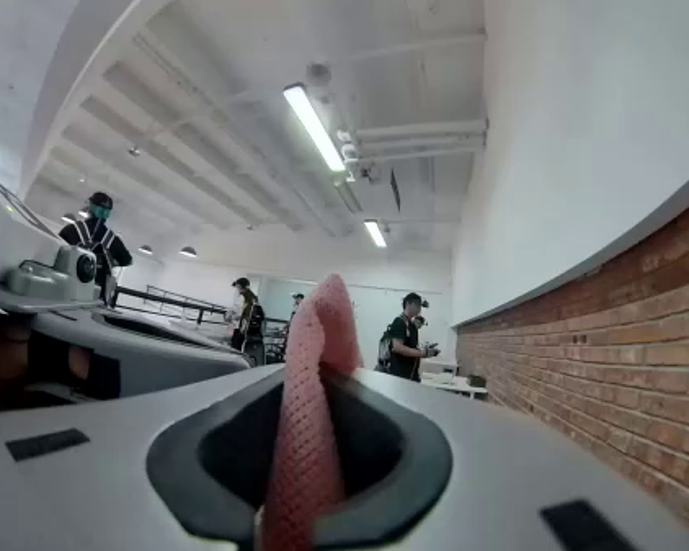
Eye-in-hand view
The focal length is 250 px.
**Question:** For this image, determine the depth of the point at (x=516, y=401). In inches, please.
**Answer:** I'd say 53.2in.

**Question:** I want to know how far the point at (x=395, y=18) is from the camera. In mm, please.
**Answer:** 1218mm or so.

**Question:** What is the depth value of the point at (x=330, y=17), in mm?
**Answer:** 1256mm, roughly.

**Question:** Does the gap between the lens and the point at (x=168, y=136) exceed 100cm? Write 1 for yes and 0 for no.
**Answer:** 1

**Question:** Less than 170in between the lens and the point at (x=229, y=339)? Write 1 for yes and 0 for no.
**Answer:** 1

